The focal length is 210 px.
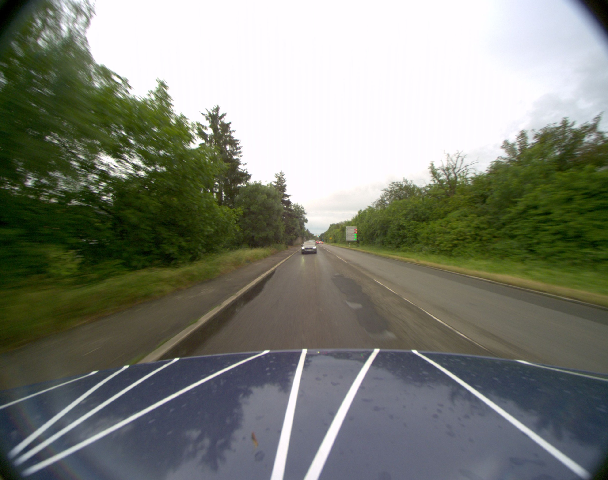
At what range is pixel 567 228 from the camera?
978 cm

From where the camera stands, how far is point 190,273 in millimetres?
7376

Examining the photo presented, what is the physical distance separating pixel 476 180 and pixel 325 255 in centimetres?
1699

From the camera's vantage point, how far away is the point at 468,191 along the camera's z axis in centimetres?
2105

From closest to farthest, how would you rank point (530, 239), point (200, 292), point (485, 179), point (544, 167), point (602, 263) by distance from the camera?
1. point (200, 292)
2. point (602, 263)
3. point (530, 239)
4. point (544, 167)
5. point (485, 179)

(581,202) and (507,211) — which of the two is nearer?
(581,202)

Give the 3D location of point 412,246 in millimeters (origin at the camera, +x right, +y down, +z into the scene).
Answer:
(10860, 382, 21693)

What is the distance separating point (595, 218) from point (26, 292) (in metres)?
18.3

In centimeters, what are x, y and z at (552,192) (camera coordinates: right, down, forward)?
(1326, -267, 1144)

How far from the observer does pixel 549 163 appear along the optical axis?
634 inches

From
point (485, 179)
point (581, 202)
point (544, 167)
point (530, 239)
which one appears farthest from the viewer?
point (485, 179)

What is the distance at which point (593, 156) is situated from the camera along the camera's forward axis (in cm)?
1299

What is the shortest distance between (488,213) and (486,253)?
15.9 feet

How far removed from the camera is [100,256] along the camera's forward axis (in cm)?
752

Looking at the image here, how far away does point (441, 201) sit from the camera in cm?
2083

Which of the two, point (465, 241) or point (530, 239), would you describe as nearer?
point (530, 239)

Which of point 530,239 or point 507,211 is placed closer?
point 530,239

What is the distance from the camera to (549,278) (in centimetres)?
816

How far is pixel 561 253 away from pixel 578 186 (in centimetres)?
351

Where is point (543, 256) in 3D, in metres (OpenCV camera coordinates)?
(11.47, 0.69, 10.26)

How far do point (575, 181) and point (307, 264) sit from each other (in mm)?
14824

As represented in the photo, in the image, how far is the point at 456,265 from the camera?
12.8 m

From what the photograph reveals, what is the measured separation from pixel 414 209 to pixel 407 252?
4945mm
